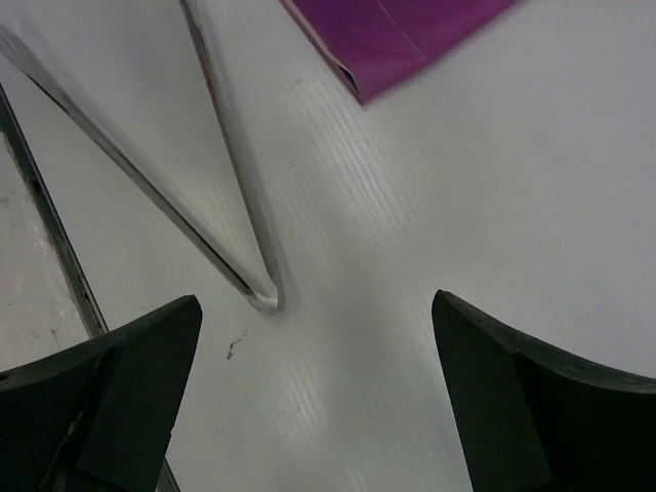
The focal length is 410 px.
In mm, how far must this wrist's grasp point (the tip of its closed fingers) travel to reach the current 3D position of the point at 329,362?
117

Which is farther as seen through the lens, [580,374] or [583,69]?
[583,69]

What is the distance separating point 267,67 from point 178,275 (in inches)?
5.81

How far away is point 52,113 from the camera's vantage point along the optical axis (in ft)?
0.898

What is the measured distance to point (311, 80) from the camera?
26.2 cm

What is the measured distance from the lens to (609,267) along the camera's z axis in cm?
24.6

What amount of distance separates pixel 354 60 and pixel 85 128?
185 mm

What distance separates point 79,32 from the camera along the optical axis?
275 millimetres

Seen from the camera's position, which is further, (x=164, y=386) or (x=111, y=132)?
(x=111, y=132)

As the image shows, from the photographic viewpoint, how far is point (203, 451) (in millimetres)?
257

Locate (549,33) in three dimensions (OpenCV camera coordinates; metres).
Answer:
(0.139, -0.137, 0.254)

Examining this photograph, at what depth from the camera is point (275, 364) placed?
256 mm

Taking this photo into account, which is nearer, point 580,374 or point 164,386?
point 580,374

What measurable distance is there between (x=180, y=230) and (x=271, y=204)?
6.2 cm

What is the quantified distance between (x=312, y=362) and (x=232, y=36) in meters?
0.219

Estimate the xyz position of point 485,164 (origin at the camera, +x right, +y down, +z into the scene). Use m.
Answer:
(0.097, -0.053, 0.253)

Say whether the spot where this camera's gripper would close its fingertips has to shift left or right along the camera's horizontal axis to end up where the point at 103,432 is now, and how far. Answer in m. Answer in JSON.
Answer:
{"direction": "left", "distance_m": 0.043}

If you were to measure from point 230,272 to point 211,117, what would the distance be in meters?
0.102

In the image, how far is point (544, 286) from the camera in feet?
0.812

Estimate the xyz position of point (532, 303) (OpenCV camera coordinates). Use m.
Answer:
(0.124, 0.034, 0.248)

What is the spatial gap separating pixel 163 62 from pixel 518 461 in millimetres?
294

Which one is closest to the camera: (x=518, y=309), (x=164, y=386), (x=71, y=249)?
(x=164, y=386)

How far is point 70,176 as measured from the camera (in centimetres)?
27.1

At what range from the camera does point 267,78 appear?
264 millimetres

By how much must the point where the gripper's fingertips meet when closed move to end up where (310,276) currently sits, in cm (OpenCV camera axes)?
(-0.7, -0.2, 10.8)

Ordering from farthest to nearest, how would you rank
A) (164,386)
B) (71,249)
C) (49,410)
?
(71,249) → (164,386) → (49,410)

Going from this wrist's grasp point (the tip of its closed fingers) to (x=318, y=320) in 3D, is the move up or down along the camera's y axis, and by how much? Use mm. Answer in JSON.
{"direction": "down", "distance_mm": 26}
